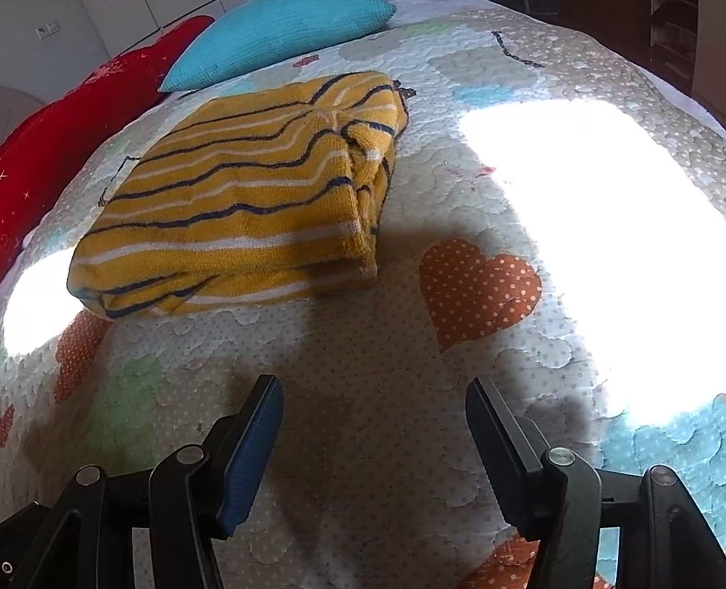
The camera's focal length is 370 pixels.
Tell me the depth offset from pixel <110, 274> to pixel <95, 75>.
Something like 50.6 cm.
Which of the two, the quilt at <616, 207> or pixel <504, 453>, is further from the camera?
The farther one is the quilt at <616, 207>.
From this vantage point, how far off is pixel <449, 320>?
About 15.7 cm.
Is pixel <388, 172> nearer than 11 cm to the camera or not?
No
Distance of pixel <527, 532> from the lens?
6.2 cm from the camera.
